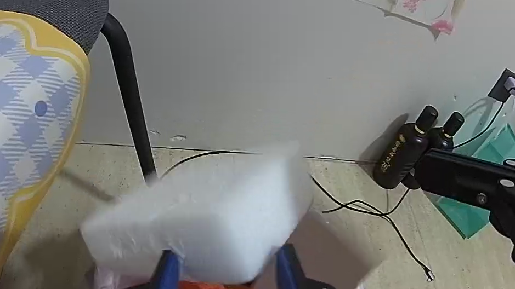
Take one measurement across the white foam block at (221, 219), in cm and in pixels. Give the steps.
Actual size ≈ 9.9 cm
Edges: (83, 236), (308, 209)
Size in pixels = √((308 - 83)² + (236 - 209)²) = 227 px
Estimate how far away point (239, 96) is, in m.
0.638
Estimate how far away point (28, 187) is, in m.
0.176
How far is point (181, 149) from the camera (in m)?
0.751
